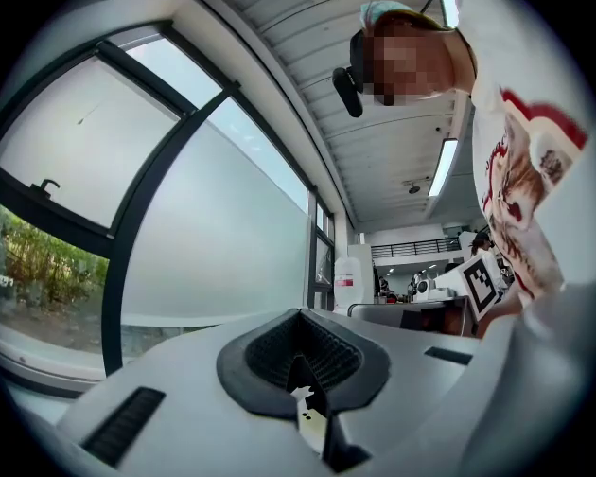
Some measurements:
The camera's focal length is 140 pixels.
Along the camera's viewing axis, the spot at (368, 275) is 224.3 centimeters out.
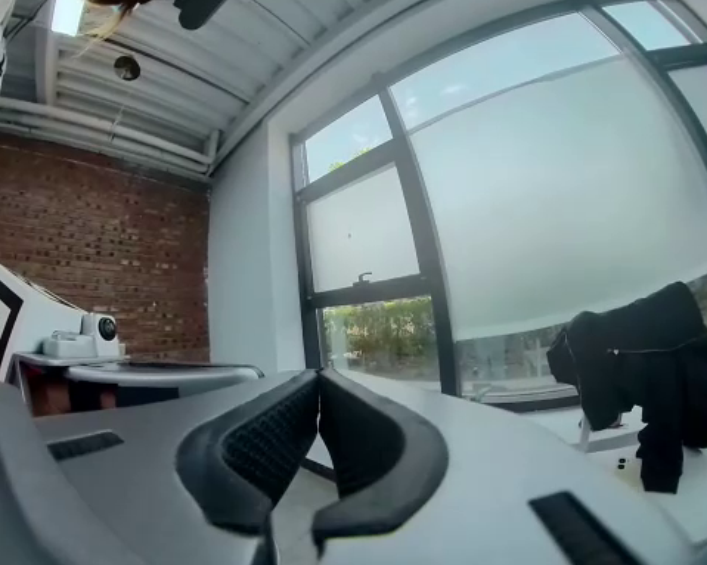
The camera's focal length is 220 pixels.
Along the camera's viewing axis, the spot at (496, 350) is 101.9 centimeters out.
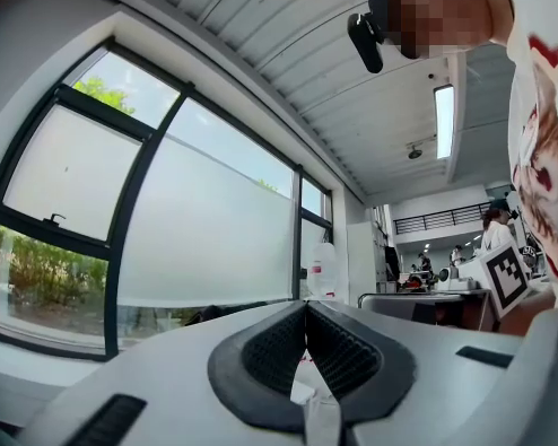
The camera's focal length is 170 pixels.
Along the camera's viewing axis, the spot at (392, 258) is 338.6 centimeters out.
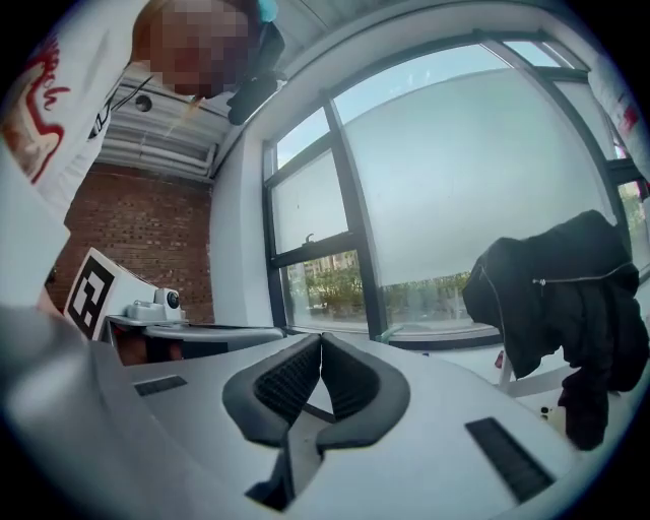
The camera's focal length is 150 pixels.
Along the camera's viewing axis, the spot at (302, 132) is 133.9 centimeters out.
